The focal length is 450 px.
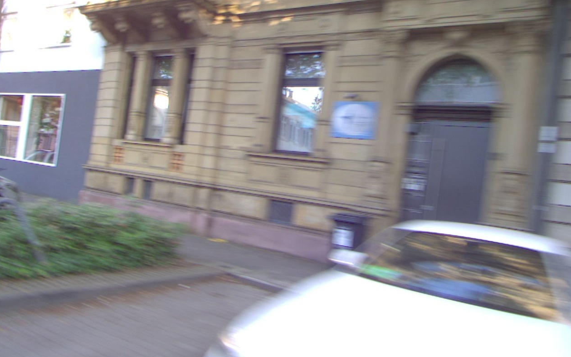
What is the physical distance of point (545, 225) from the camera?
6794 millimetres

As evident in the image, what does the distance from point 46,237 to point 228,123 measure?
5.48 m

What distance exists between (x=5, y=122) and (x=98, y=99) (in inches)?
221

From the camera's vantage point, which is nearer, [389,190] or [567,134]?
[567,134]

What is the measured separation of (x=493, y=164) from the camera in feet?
23.8

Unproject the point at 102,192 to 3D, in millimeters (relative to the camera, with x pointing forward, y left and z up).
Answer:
(12253, 4941, -371)

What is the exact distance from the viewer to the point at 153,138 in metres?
12.6

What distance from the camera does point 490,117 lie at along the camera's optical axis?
757cm

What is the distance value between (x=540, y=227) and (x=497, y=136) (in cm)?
154

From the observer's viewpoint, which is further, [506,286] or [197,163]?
[197,163]

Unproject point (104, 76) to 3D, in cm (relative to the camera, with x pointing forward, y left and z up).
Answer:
(1283, 510, 276)

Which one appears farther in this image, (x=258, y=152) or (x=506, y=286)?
(x=258, y=152)

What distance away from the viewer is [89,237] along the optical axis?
6.57 meters

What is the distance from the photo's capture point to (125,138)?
1206 centimetres

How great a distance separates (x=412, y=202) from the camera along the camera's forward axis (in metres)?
8.13

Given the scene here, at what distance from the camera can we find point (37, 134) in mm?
15423

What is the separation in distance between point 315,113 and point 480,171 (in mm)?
3705

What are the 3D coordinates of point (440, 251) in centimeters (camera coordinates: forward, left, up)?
(384, -135, -62)

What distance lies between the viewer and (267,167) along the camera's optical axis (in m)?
9.67

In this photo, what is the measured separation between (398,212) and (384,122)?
5.28 ft

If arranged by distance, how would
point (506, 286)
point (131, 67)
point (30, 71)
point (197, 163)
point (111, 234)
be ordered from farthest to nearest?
point (30, 71), point (131, 67), point (197, 163), point (111, 234), point (506, 286)

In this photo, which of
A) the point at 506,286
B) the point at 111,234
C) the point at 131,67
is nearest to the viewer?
the point at 506,286

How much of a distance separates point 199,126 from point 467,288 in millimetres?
7570
